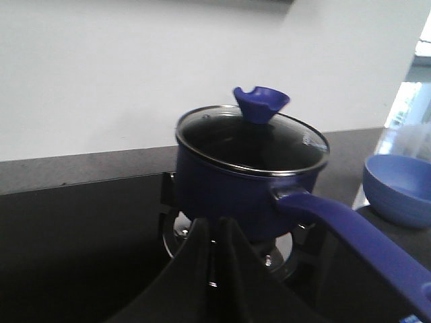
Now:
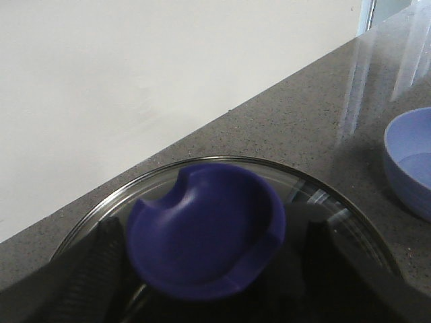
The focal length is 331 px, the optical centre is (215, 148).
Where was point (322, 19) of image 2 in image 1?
[356, 102]
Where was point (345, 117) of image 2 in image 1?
[352, 164]
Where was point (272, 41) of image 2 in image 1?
[315, 102]
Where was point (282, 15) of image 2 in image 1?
[326, 88]
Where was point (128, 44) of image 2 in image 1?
[226, 68]
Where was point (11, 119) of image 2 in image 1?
[155, 83]
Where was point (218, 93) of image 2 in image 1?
hidden
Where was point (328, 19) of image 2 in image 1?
[361, 104]
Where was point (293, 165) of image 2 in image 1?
hidden
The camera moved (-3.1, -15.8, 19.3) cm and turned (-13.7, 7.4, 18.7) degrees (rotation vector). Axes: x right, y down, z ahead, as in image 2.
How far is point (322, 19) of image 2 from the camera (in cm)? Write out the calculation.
In image 1: (356, 102)
Lens distortion: small
Without the rotation = (356, 102) rotated by (13.7, -7.4, -18.7) degrees = (282, -17)
Shift in x = 282 − 322 = -40 px
Pixels from centre = 282 − 215 = 67 px
Depth = (focal length × move right − pixels from centre × move ahead) ÷ shift = (331 × (-3.1) − 67 × 19.3) ÷ (-40) = (-1026.1 − 1293.1) ÷ (-40) = -2319.2 ÷ (-40) = 58.0 cm
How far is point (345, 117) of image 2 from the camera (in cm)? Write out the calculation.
In image 1: (352, 164)
Lens distortion: small
Without the rotation = (352, 164) rotated by (13.7, -7.4, -18.7) degrees = (293, 49)
Shift in y = 49 − 117 = -68 px
Pixels from centre = 49 − 148 = -99 px
Depth = (focal length × move down − pixels from centre × move ahead) ÷ shift = (331 × (-15.8) − (-99) × 19.3) ÷ (-68) = (-5229.8 − (-1910.7)) ÷ (-68) = -3319.1 ÷ (-68) = 48.8 cm
